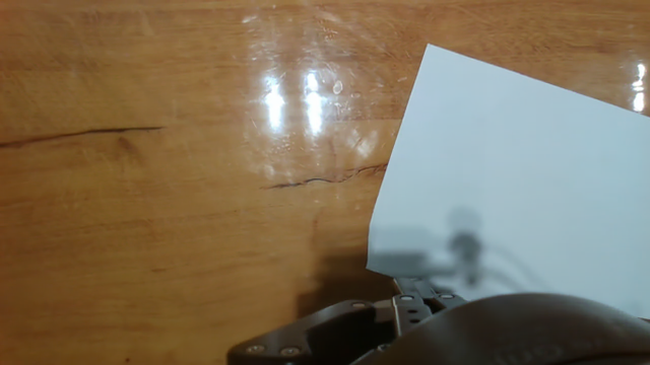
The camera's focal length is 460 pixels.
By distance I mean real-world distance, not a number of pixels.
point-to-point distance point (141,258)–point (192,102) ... 146mm
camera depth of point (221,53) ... 410mm
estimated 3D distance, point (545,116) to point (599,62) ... 69mm
